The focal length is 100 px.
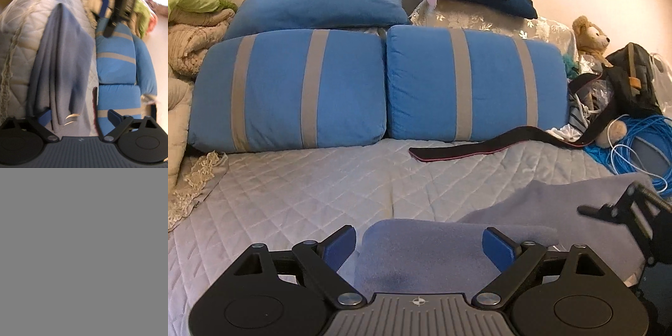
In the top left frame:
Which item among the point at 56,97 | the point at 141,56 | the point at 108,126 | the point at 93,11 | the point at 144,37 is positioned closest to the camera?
the point at 56,97

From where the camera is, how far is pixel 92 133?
1.411 ft

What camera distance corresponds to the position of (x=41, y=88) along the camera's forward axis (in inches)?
4.97

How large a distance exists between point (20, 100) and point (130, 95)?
2.080 ft

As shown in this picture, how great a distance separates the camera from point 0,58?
0.276 feet

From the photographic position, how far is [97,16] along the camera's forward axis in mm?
709

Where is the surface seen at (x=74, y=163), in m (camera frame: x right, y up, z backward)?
(-0.004, -0.038, -0.035)

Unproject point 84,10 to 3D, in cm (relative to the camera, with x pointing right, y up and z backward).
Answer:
(0.9, 47.5, -48.5)

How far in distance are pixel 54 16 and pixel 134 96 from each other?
0.639m

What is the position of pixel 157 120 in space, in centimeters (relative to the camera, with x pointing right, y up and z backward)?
(57.3, -27.3, -53.7)

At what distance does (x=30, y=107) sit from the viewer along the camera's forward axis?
0.372ft

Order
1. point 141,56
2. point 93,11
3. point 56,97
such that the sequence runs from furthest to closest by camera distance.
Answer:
1. point 141,56
2. point 93,11
3. point 56,97

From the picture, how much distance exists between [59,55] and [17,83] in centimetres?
8.1

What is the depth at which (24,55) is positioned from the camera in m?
0.115

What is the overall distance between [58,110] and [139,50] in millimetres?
896

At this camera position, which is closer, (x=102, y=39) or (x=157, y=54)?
(x=102, y=39)

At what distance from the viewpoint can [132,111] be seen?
0.559 m

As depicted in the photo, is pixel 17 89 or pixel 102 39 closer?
pixel 17 89

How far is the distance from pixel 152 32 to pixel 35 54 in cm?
153.2

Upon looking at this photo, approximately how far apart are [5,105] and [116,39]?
0.769m

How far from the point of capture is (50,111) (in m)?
0.129

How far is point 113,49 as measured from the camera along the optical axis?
650 mm

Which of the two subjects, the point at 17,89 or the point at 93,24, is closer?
the point at 17,89
